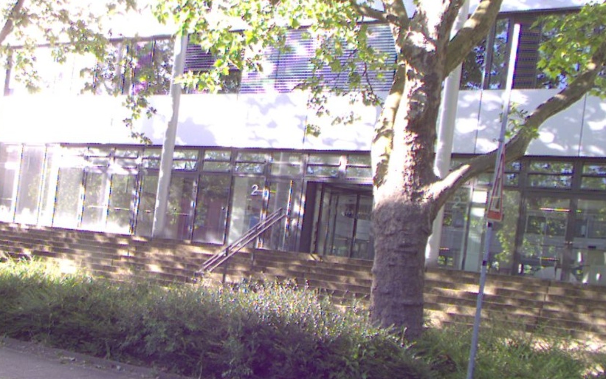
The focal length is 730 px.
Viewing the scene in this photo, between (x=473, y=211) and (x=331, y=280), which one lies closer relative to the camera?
(x=331, y=280)

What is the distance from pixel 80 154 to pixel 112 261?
1058 cm

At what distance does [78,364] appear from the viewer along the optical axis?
30.8 ft

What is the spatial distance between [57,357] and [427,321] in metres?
4.98

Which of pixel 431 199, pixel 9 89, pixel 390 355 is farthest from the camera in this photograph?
pixel 9 89

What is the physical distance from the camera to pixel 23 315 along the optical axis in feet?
33.3

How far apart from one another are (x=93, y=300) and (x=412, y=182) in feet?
15.8

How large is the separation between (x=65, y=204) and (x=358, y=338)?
69.8 ft

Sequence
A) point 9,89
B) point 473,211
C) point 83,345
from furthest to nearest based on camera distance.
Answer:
point 9,89, point 473,211, point 83,345

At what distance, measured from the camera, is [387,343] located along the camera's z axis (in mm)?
8453

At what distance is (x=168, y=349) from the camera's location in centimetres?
894

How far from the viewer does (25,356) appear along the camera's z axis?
940cm

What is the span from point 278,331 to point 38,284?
5.05m

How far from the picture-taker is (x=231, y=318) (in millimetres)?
9196

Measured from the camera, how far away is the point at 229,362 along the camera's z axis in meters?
8.81

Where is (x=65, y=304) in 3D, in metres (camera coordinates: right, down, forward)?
(-3.52, 1.62, 10.36)

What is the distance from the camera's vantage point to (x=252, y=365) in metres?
8.78

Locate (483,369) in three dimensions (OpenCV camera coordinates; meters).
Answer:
(1.96, 1.93, 8.39)

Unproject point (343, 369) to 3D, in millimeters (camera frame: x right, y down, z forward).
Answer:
(454, 1972, 8339)

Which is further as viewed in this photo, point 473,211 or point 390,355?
point 473,211

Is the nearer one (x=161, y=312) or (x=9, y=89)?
(x=161, y=312)

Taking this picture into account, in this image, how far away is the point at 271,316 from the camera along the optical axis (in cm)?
891

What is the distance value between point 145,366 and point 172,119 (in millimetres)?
11873
